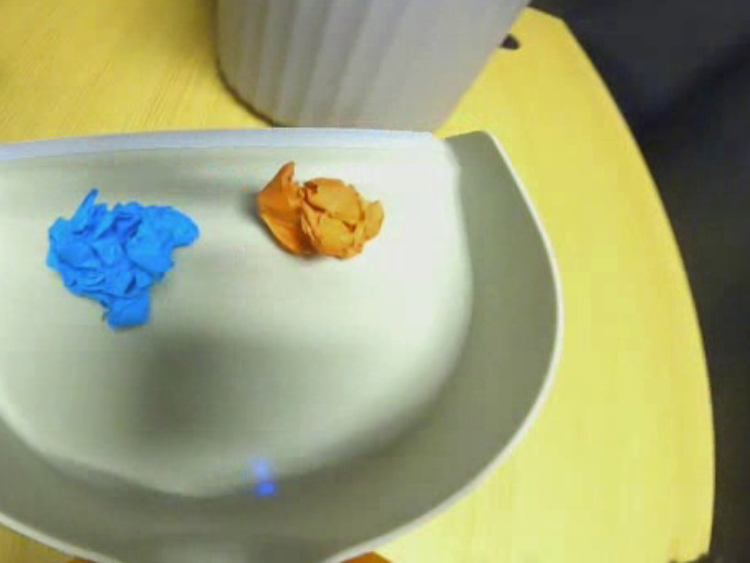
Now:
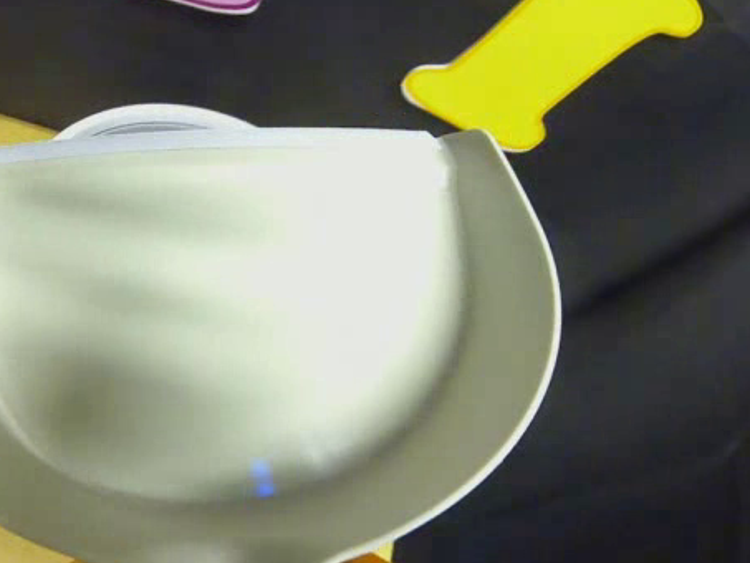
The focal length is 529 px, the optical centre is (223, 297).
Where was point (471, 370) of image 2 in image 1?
moved
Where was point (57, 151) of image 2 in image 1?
moved
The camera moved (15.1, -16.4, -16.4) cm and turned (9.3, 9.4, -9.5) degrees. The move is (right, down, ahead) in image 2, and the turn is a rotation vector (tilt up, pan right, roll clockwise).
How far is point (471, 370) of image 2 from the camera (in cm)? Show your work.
In image 1: it moved, so can't triangulate
Depth by eye ≈ 14.6 cm
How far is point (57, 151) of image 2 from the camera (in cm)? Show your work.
In image 1: it moved, so can't triangulate
Depth by eye ≈ 18.0 cm
